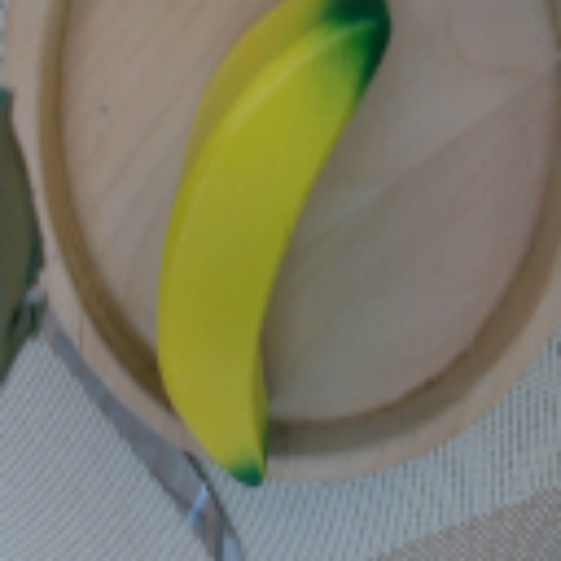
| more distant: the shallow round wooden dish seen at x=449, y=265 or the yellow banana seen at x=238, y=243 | the shallow round wooden dish |
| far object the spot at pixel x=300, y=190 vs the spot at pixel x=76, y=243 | the spot at pixel x=76, y=243 |
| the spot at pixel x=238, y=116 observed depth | 98 millimeters |
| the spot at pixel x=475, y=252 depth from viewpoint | 131 millimeters |
